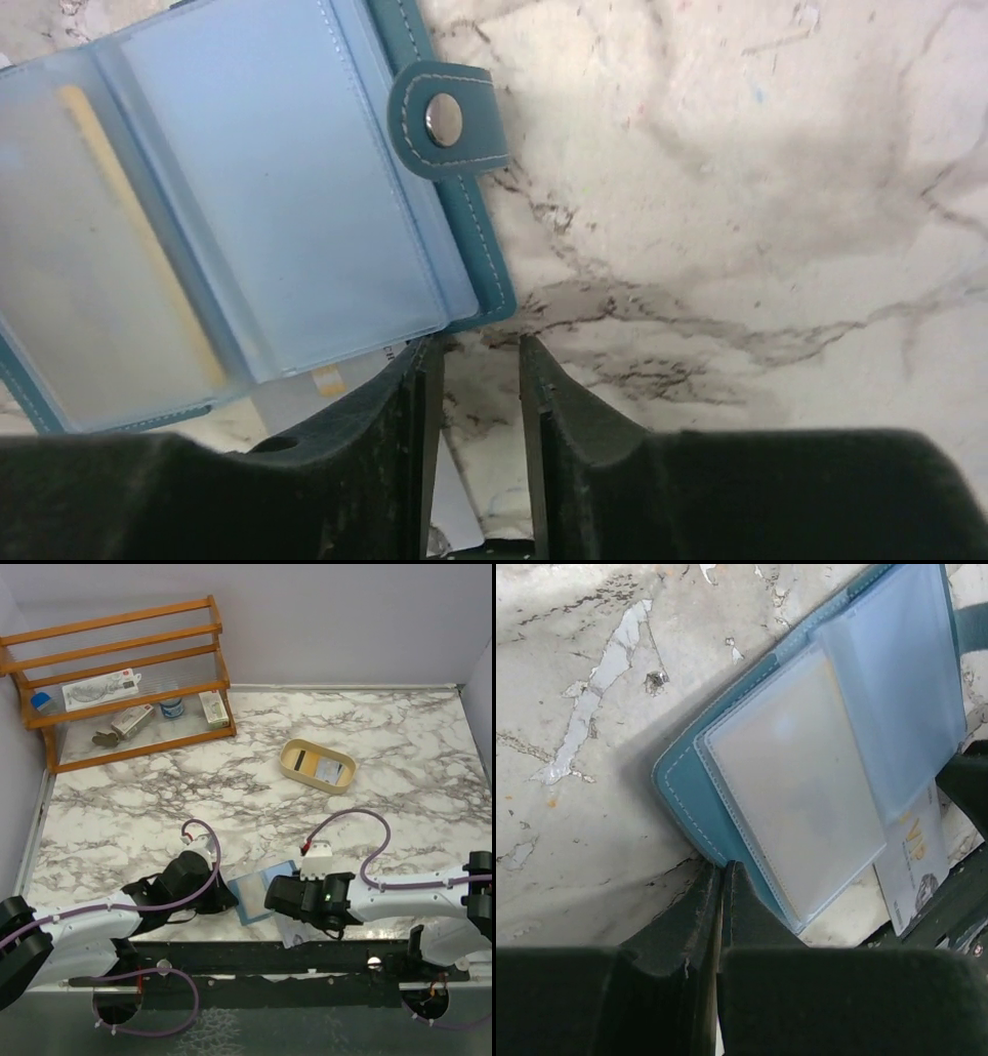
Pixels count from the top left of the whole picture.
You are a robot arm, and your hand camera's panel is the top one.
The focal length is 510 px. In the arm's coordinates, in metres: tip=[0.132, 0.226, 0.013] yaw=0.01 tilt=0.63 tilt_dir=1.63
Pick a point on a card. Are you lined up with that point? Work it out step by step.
Card: pixel (292, 402)
Spot straight below the gripper: (479, 342)
Error right in the image: about -0.060 m
Error up in the image: about -0.019 m
Image right, in the arm's axes = (cos(yaw), sin(yaw)) = (cos(0.01), sin(0.01)) = (1.000, 0.010)
Image up, in the arm's axes = (-sin(yaw), cos(yaw)) = (-0.010, 1.000)
Move = error right * image right + error up * image up = -0.060 * (1.000, 0.010) + (-0.019) * (-0.010, 1.000) = (-0.060, -0.020) m
New position = tip + move = (0.132, 0.226) + (-0.060, -0.020) = (0.072, 0.206) m
Length of the move = sqrt((-0.060)^2 + (-0.020)^2) = 0.063 m
Lined up (within 0.02 m)? 0.063 >= 0.02, so no
